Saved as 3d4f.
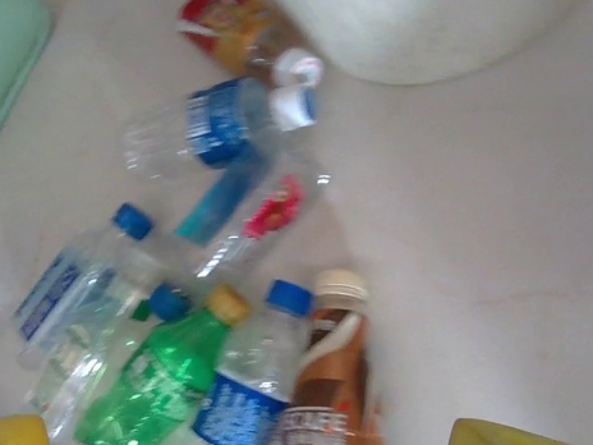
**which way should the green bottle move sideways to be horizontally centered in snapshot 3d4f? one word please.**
Right.

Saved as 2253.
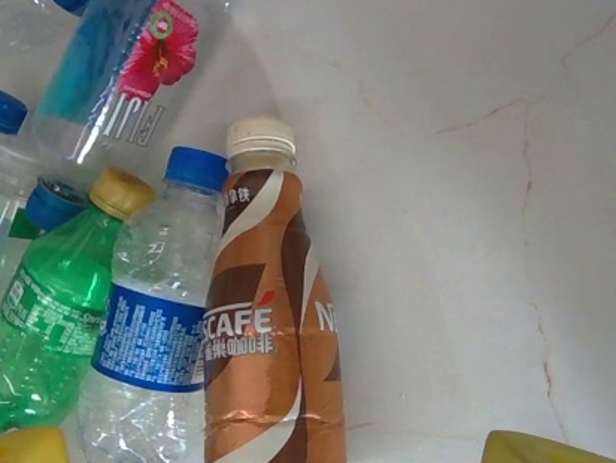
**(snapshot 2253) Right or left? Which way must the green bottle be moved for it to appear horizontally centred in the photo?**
Right.

